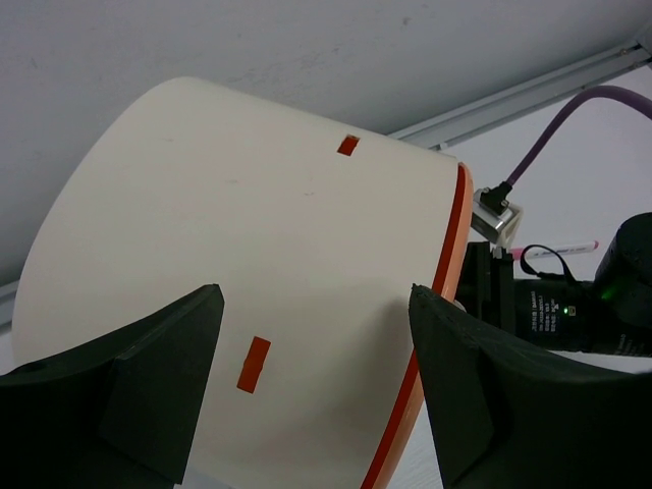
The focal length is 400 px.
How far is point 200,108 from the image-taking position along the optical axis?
8.01 inches

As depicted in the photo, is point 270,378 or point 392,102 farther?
point 392,102

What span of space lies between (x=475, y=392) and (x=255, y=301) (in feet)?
0.31

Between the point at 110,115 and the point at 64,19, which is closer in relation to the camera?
the point at 64,19

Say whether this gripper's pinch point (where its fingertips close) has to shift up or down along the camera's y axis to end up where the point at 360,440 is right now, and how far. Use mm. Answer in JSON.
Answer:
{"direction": "down", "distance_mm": 57}

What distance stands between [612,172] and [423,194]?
0.46 m

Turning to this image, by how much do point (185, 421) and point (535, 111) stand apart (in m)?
0.59

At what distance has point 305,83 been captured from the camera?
403 millimetres

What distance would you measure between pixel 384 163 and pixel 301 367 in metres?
0.10

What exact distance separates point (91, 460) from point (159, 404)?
0.03 metres

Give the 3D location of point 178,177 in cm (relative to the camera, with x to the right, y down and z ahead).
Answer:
(-6.8, -3.0, 17.9)

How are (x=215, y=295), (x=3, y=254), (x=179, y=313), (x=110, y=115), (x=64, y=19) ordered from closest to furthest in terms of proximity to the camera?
(x=179, y=313), (x=215, y=295), (x=64, y=19), (x=110, y=115), (x=3, y=254)

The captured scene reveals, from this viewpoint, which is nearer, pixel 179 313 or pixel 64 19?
pixel 179 313

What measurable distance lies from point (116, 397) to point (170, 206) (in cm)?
10.9

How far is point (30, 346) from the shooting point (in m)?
0.17

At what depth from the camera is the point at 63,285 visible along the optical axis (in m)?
0.17

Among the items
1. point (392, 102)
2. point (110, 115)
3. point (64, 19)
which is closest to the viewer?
point (64, 19)

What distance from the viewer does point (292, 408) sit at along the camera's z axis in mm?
152

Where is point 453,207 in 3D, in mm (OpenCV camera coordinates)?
(55, -17, 178)

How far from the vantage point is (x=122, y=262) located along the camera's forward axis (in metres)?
0.17

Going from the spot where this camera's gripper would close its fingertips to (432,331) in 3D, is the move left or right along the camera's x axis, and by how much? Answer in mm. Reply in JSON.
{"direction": "right", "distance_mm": 37}

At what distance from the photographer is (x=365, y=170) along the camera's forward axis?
0.610 ft

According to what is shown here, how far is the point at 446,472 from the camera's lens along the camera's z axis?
106 millimetres

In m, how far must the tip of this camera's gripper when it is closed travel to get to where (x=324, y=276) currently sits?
0.01

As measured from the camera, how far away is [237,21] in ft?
1.02

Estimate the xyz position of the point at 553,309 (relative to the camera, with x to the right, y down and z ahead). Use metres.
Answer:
(0.165, 0.047, 0.291)

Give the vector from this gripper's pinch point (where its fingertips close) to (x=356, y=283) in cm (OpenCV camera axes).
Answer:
(1.7, -0.3, 0.8)
